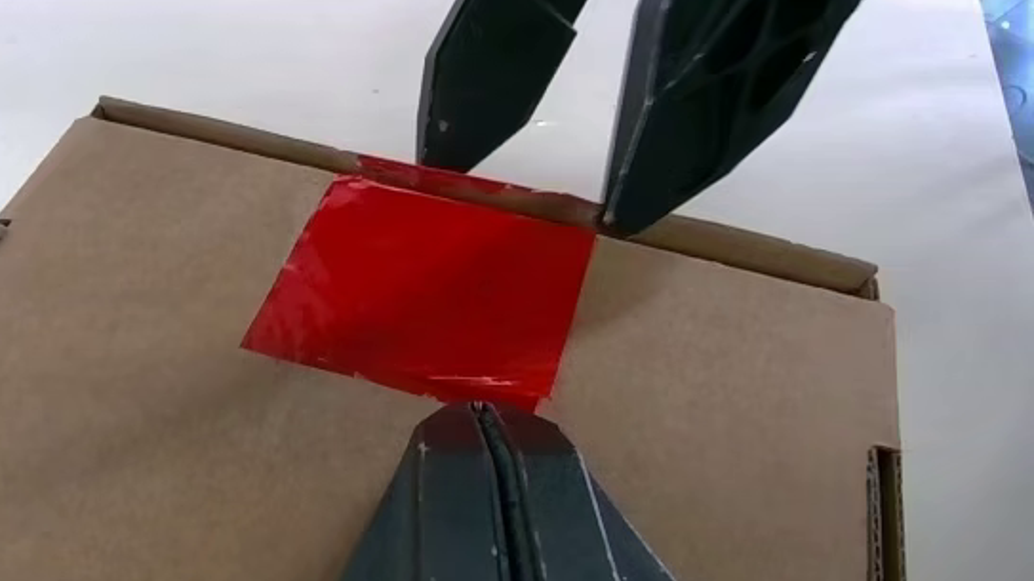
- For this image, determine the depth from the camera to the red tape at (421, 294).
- Roughly 0.118 m.
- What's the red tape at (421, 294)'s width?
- The red tape at (421, 294): about 0.046 m.
